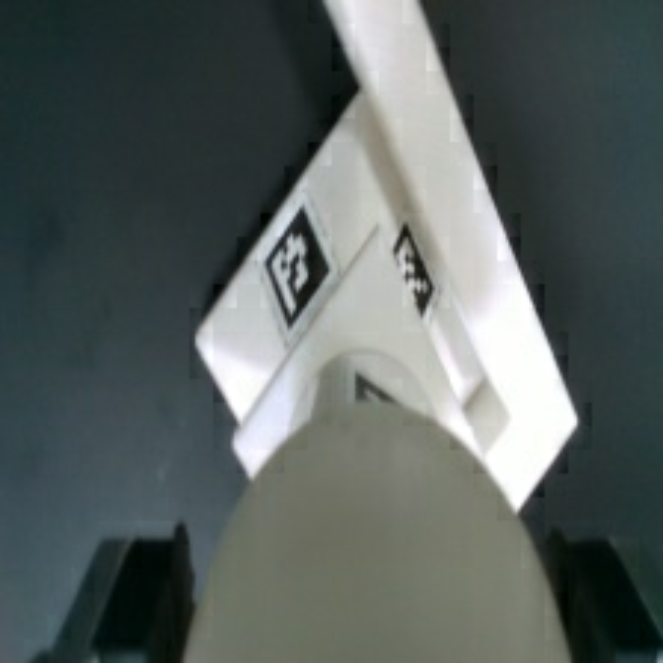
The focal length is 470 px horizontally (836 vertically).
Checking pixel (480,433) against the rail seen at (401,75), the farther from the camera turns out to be pixel (480,433).
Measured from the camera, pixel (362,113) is 6.9 inches away.
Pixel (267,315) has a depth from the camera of 7.0 inches.
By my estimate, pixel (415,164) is 6.3 inches from the camera.
